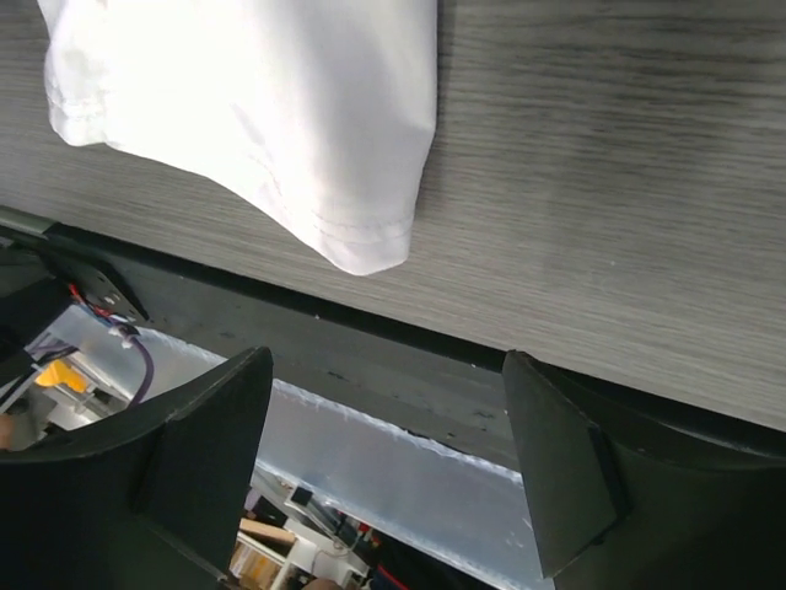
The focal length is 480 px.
**Question:** Side offset from my fingertips to the cloth at [299, 103]?
**Answer:** 2.1 cm left.

**Question:** If we only count the gripper's forward direction, how far is the cloth at [299, 103] from the fingertips?
**Answer:** Roughly 3.2 cm.

